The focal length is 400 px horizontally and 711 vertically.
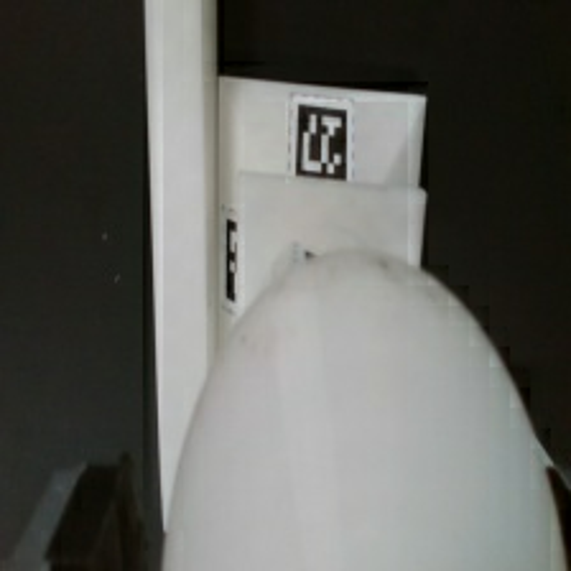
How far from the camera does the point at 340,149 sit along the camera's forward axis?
0.531 ft

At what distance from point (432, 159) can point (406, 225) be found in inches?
2.71

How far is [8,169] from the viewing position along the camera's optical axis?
18.1cm

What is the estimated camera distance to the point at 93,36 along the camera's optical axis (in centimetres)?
17.2

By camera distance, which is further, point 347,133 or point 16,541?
point 16,541

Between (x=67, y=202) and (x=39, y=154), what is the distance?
0.016 m

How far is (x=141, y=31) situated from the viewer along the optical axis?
0.173m

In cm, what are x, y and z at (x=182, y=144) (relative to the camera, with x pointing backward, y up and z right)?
(-14.9, 2.8, -4.0)

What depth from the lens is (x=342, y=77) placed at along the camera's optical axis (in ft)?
0.571

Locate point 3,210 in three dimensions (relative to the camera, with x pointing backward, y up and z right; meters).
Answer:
(-0.184, 0.018, -0.130)

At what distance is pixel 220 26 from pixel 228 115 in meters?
0.023

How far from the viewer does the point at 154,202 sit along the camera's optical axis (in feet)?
0.502

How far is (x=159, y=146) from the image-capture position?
14.9 cm

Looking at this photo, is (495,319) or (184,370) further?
(495,319)

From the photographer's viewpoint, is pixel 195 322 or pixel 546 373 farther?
pixel 546 373

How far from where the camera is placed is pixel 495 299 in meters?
0.189

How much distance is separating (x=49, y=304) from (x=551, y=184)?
232 mm
